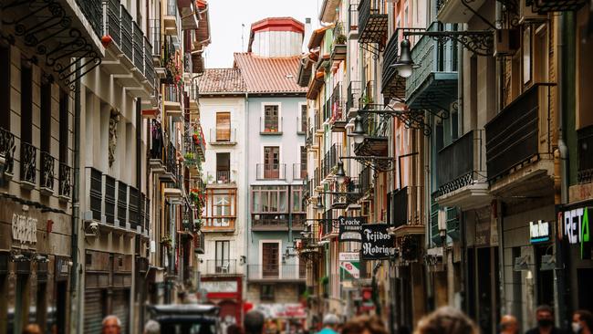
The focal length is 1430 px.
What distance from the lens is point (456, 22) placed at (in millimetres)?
25266

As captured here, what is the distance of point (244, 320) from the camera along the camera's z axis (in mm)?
14070

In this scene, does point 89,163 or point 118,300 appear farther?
point 89,163

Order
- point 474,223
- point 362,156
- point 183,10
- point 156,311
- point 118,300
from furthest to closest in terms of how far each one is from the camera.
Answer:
point 183,10, point 362,156, point 474,223, point 118,300, point 156,311

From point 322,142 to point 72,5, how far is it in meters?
51.3

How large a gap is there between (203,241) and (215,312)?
65794 millimetres

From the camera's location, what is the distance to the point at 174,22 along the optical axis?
45031mm

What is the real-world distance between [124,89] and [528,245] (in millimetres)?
12763

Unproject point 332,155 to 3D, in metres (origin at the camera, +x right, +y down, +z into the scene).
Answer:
(1.55, -0.49, 61.66)

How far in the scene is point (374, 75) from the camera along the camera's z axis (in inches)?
1730

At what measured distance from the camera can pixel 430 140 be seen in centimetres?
3191

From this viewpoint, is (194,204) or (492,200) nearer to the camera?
(492,200)

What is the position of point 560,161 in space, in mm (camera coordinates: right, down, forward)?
(3354, -64, 18203)

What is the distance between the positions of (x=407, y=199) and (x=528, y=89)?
15007 millimetres

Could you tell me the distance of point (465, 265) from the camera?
2705 cm

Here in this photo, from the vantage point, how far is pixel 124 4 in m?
32.0

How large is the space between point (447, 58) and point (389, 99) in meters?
7.92

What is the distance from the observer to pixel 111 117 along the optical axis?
98.6ft

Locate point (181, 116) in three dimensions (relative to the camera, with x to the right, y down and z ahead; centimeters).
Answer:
(-404, -177, 5019)

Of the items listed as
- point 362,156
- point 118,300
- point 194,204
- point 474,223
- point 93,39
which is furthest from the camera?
point 194,204

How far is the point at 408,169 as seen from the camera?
3516cm

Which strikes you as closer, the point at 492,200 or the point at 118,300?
the point at 118,300

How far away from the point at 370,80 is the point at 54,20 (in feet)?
84.7
